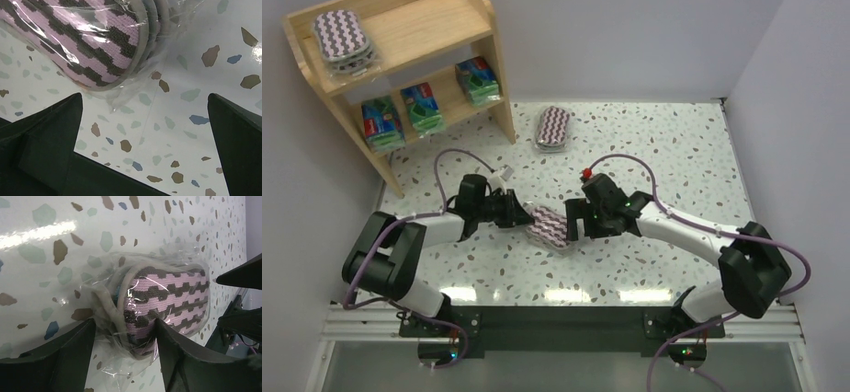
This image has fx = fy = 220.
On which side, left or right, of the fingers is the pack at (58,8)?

left

